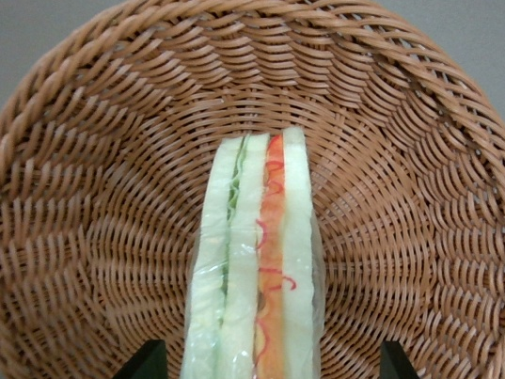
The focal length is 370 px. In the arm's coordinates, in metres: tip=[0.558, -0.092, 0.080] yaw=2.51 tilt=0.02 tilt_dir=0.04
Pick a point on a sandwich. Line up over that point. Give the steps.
Sandwich: pixel (253, 310)
Where the gripper would land: (276, 346)
Gap right in the image ~ -0.006 m
Gap up in the image ~ 0.027 m
Image right, in the arm's axes = (cos(yaw), sin(yaw)) = (cos(2.51), sin(2.51)) = (-0.807, 0.590)
Image up, in the arm's axes = (-sin(yaw), cos(yaw)) = (-0.590, -0.807)
Move = gap right * image right + gap up * image up = -0.006 * (-0.807, 0.590) + 0.027 * (-0.590, -0.807) = (-0.011, -0.025) m
Target = tip + move = (0.558, -0.092) + (-0.011, -0.025) = (0.547, -0.117) m
Length of the move = sqrt((-0.011)**2 + (-0.025)**2) = 0.027 m
Lined up before the move (within 0.02 m)? 0.027 >= 0.02, so no
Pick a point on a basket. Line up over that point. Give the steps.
Basket: pixel (433, 187)
Where the gripper would land: (276, 346)
Gap right in the image ~ 0.086 m
Gap up in the image ~ 0.067 m
Image right, in the arm's axes = (cos(yaw), sin(yaw)) = (cos(2.51), sin(2.51)) = (-0.807, 0.590)
Image up, in the arm's axes = (-sin(yaw), cos(yaw)) = (-0.590, -0.807)
Move = gap right * image right + gap up * image up = 0.086 * (-0.807, 0.590) + 0.067 * (-0.590, -0.807) = (-0.109, -0.003) m
Target = tip + move = (0.558, -0.092) + (-0.109, -0.003) = (0.449, -0.095) m
Length of the move = sqrt((-0.109)**2 + (-0.003)**2) = 0.109 m
Lined up before the move (within 0.02 m)? 0.109 >= 0.02, so no
